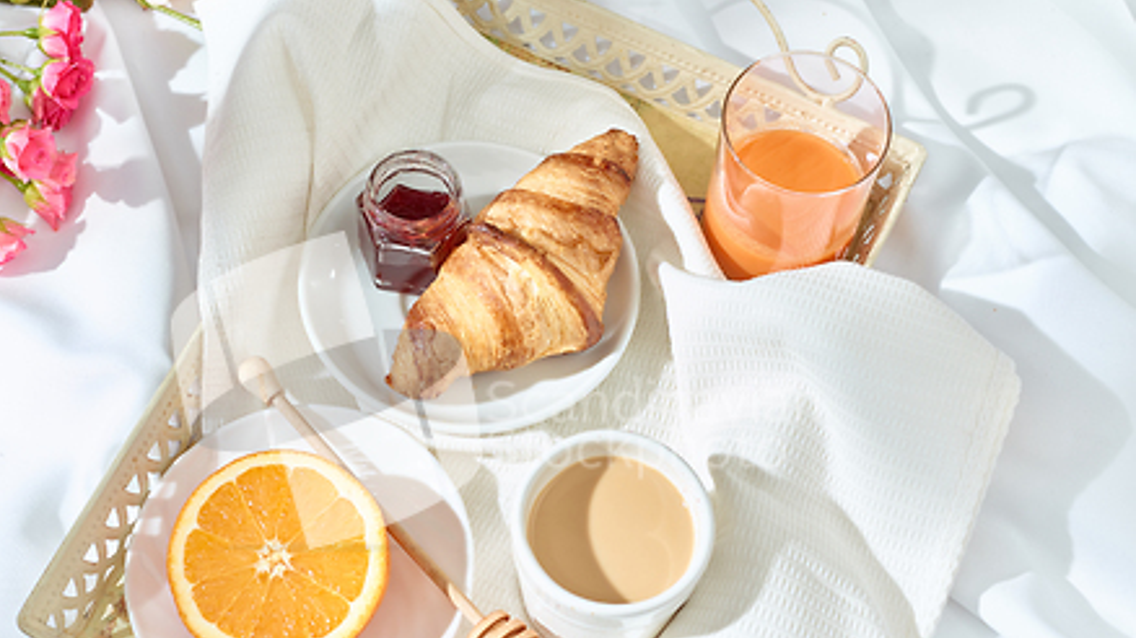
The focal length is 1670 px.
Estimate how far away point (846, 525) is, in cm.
59.9
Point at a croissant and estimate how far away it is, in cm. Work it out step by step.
Pixel: (522, 273)
Opposite edges: (411, 398), (636, 146)
Apparent size = √((636 - 411)² + (398 - 146)²) = 338 px
Physical size ≈ 12.6 cm
Depth = focal length · physical size / apparent size = 1670 · 12.6 / 338 = 62.3 cm
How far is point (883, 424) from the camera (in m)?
0.601
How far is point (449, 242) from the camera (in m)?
0.652
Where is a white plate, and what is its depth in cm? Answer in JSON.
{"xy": [387, 631], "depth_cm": 59.2}
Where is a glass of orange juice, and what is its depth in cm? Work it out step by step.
Pixel: (794, 164)
Opposite edges: (745, 278), (836, 58)
Apparent size = √((836 - 745)² + (278 - 58)²) = 238 px
Physical size ≈ 9.5 cm
Depth = focal length · physical size / apparent size = 1670 · 9.5 / 238 = 66.7 cm
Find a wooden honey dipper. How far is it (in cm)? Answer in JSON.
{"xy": [488, 631], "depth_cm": 57.2}
